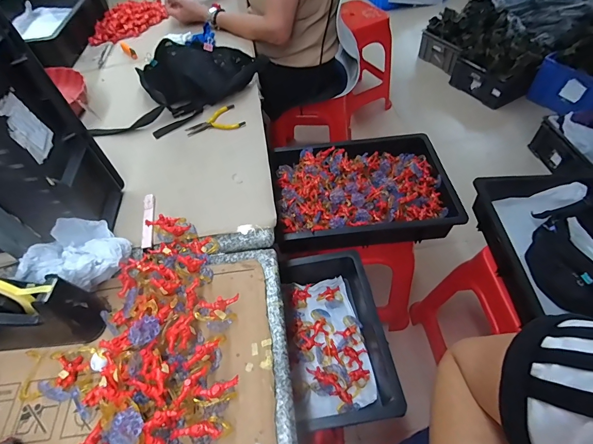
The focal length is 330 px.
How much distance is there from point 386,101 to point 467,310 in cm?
134.5

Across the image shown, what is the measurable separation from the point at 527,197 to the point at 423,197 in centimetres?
27.1

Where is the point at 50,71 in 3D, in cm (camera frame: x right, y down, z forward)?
(-64.2, -39.2, 87.2)

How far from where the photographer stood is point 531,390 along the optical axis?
0.17 m

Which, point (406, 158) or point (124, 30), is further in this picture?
point (124, 30)

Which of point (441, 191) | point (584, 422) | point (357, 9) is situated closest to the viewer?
point (584, 422)

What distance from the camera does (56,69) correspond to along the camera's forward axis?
86.9 centimetres

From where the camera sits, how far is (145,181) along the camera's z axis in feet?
2.26

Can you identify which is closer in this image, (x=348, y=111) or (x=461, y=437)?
(x=461, y=437)

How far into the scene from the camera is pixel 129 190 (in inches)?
26.40

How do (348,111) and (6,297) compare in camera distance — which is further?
(348,111)

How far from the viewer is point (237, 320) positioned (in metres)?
0.47

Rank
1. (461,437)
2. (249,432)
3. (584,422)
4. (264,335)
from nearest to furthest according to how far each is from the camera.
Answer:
(584,422) → (461,437) → (249,432) → (264,335)

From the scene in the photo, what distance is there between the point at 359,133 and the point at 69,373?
6.253 ft

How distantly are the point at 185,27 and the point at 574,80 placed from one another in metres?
2.09

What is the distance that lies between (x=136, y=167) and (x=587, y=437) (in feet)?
2.43

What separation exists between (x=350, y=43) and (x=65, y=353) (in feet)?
3.98

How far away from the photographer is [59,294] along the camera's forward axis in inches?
16.13

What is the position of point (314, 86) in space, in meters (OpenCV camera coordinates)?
(0.069, -0.513, 1.268)

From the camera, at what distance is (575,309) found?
0.69m

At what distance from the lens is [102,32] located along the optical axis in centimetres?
108.3

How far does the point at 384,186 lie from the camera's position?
0.89 metres

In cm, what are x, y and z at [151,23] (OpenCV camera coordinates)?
(-48.7, -66.7, 112.2)
